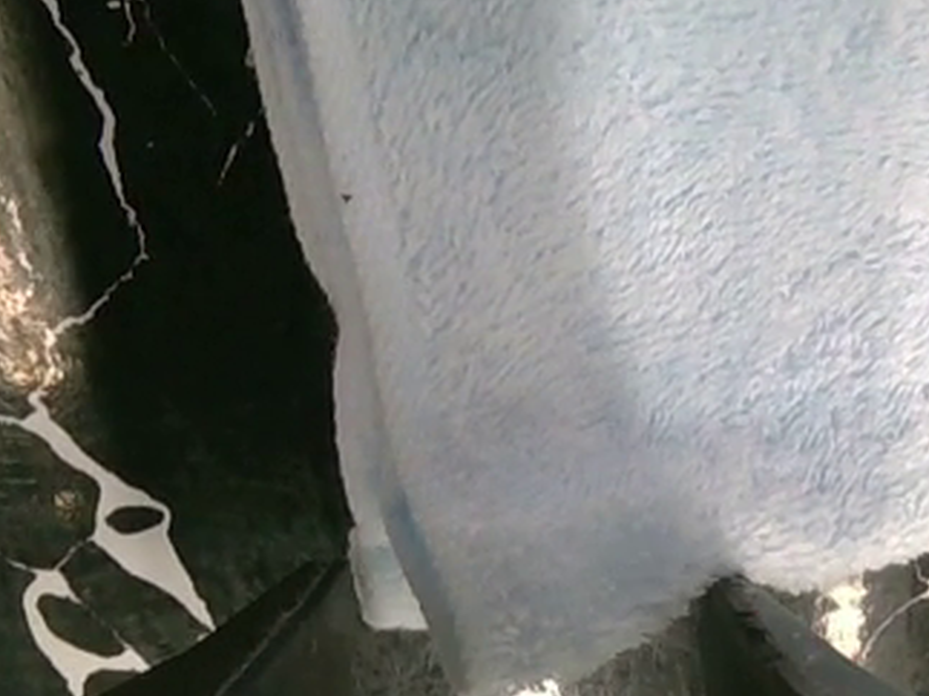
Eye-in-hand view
how far forward must the claw go to be level with the towel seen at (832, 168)
[A] 6.8 cm [B] 1.7 cm [C] 0.9 cm [D] 3.4 cm
=> [D]
what's the side-to-side gap from the fingers to the towel
[A] right 3.8 cm [B] left 3.8 cm
=> [A]
